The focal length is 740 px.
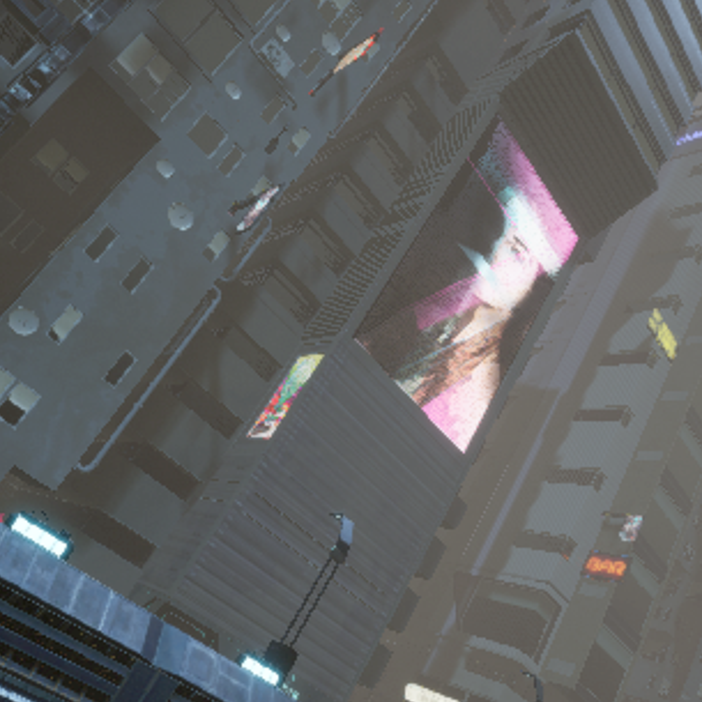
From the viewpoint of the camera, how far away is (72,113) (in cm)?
2971

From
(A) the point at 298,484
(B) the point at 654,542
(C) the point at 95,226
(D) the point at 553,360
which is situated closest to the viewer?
(C) the point at 95,226

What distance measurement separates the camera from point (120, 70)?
27.5m

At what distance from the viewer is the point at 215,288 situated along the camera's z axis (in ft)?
94.1

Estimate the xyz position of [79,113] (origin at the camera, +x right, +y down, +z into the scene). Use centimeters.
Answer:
(-988, -846, 2946)

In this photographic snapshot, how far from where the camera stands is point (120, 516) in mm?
27075

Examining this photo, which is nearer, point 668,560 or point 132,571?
point 132,571

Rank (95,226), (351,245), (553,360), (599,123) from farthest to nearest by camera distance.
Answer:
(553,360) > (599,123) > (351,245) > (95,226)

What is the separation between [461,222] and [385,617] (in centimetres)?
3520

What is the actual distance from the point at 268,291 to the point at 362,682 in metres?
18.4

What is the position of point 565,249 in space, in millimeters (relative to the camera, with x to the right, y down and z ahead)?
(11904, -5323, 40923)

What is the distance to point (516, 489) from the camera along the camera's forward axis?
58.3 m

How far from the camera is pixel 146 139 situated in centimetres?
2840

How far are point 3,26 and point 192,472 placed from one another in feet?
51.9

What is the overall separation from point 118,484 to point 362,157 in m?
18.3

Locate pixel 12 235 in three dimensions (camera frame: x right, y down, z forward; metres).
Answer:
(-12.34, -3.98, 28.95)

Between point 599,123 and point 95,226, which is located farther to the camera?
point 599,123

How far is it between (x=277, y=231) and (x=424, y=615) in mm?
33766

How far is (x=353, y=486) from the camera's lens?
29.7m

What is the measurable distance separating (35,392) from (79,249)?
195 inches

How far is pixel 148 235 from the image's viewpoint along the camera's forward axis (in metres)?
27.3

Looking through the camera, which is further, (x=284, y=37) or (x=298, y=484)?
(x=284, y=37)

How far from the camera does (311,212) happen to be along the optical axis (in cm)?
3378
